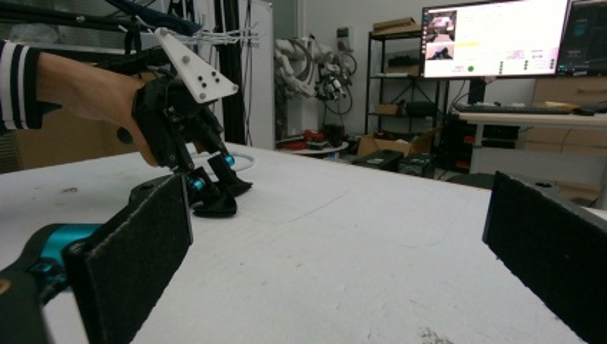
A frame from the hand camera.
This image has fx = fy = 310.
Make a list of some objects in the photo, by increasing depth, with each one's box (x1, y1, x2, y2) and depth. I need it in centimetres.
- white desk: [0, 145, 578, 344], 26.1 cm
- computer monitor: [419, 0, 568, 79], 144.4 cm
- black keyboard: [454, 103, 571, 115], 147.8 cm
- white desk: [460, 113, 607, 209], 154.3 cm
- cardboard box: [14, 110, 136, 169], 175.0 cm
- wooden drawer cabinet: [534, 77, 607, 105], 188.0 cm
- cardboard box: [356, 128, 441, 158], 246.9 cm
- cardboard box: [372, 17, 421, 34], 270.4 cm
- cardboard box: [387, 64, 419, 77], 285.8 cm
- white desk: [278, 142, 348, 156], 304.3 cm
- cardboard box: [375, 103, 402, 116], 307.7 cm

